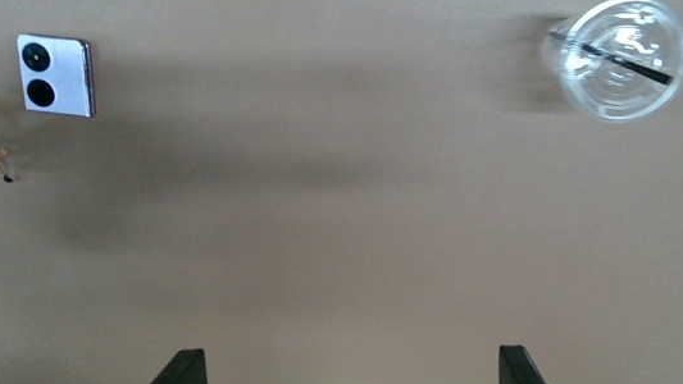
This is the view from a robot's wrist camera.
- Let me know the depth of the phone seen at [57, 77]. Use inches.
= 21.5
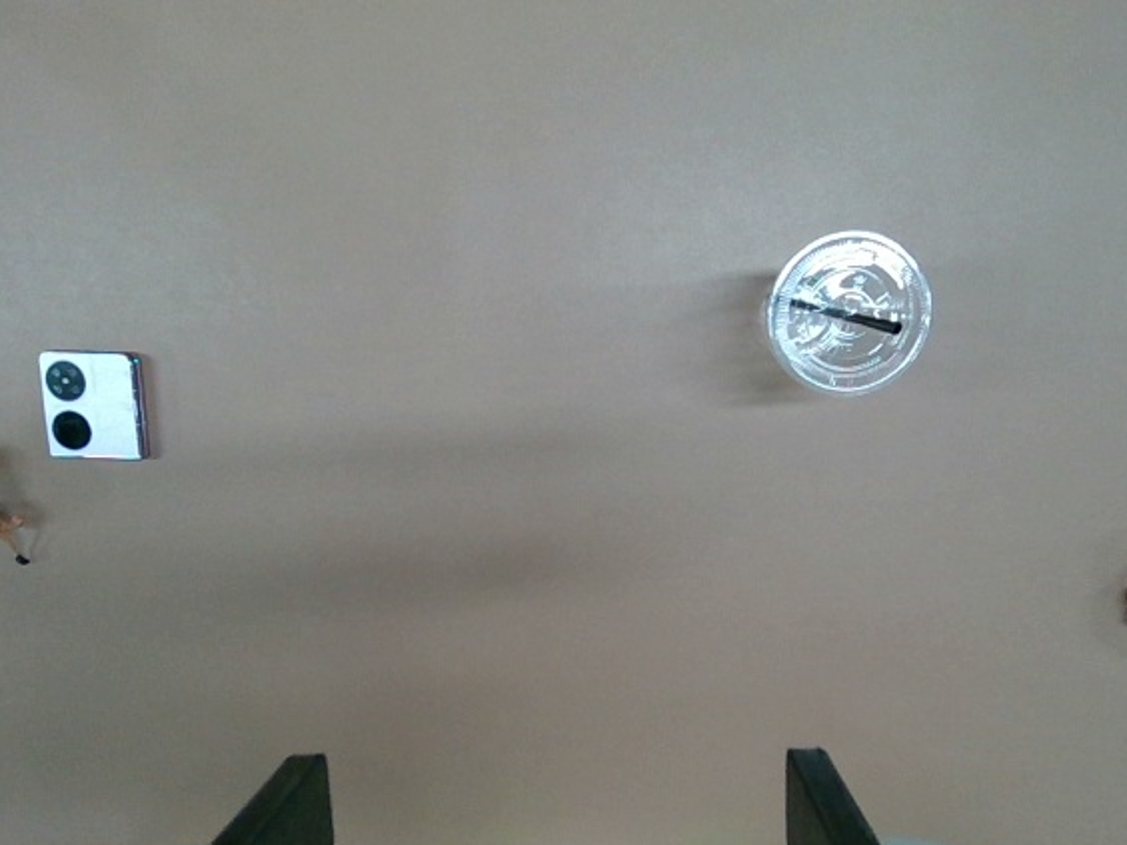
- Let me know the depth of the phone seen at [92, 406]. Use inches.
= 24.0
